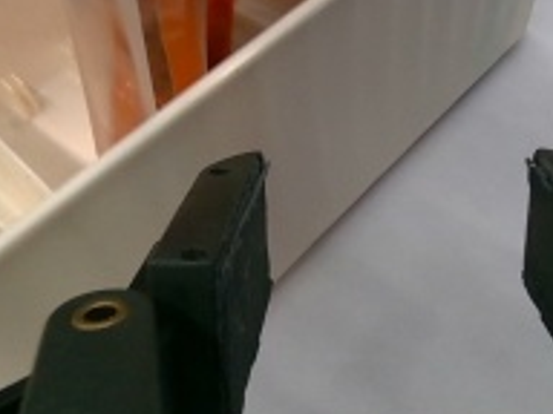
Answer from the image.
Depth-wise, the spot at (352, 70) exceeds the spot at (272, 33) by 29mm.
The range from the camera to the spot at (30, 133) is 241mm.
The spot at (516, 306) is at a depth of 175mm.
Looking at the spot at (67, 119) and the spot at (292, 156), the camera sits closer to the spot at (292, 156).
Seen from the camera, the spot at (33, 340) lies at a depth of 96mm.
